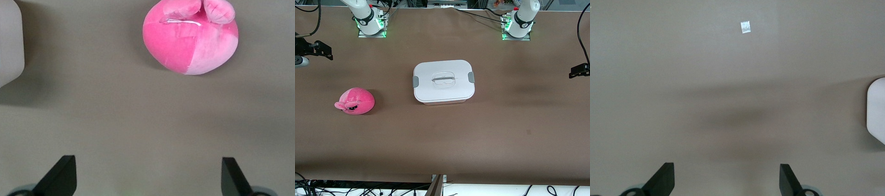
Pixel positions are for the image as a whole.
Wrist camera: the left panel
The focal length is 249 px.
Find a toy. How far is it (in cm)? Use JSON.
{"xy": [191, 33], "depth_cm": 43.5}
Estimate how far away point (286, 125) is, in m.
0.609
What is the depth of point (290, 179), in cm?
65.0
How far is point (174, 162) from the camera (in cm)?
64.8
